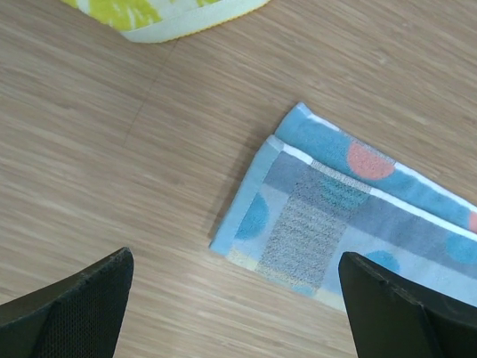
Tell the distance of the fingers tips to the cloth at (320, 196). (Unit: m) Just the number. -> 0.167
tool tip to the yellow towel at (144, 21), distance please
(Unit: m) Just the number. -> 0.202
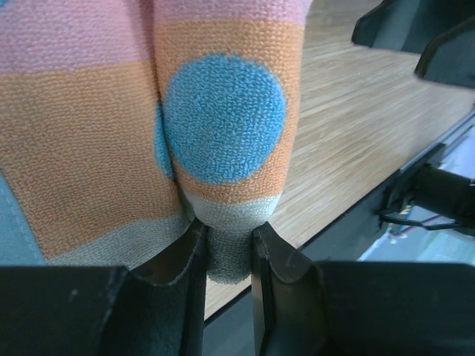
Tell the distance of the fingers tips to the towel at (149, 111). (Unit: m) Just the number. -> 0.065
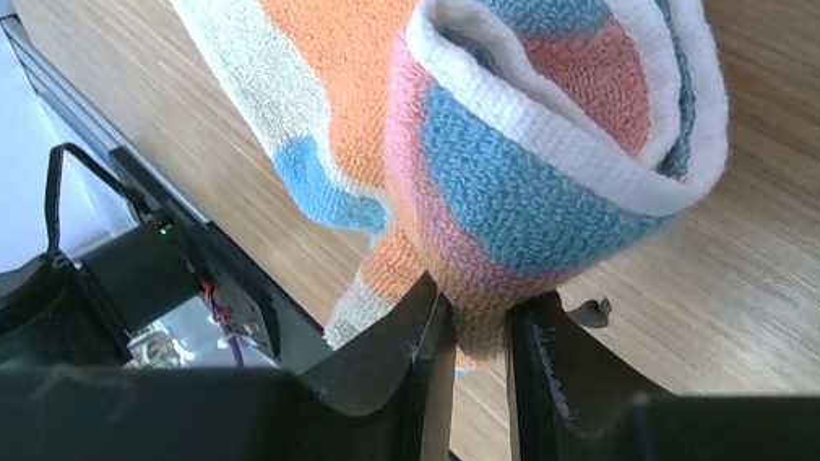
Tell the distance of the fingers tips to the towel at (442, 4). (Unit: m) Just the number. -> 0.066
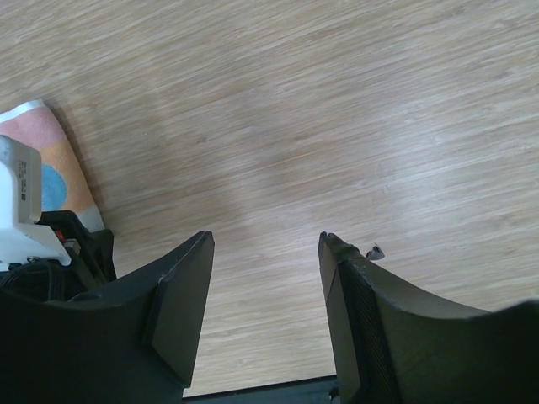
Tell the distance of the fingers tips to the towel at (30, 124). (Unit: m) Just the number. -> 0.270
